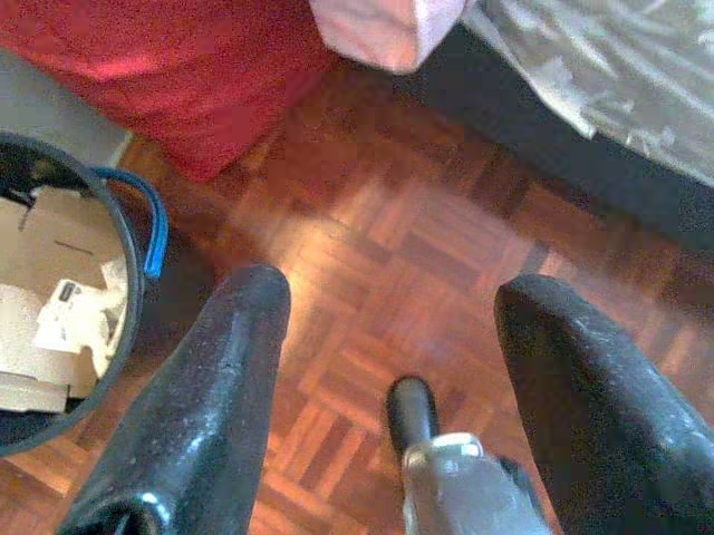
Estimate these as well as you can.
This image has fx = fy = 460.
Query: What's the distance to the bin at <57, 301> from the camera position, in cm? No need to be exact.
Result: The bin at <57, 301> sits about 55 centimeters away.
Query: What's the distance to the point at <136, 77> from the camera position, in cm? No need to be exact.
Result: The point at <136, 77> sits about 45 centimeters away.
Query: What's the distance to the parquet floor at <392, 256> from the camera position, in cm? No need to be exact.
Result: The parquet floor at <392, 256> sits about 70 centimeters away.
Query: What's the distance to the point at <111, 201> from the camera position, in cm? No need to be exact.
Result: The point at <111, 201> sits about 43 centimeters away.
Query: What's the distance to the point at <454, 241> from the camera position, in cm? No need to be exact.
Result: The point at <454, 241> sits about 69 centimeters away.
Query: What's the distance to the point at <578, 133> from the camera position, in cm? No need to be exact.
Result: The point at <578, 133> sits about 54 centimeters away.
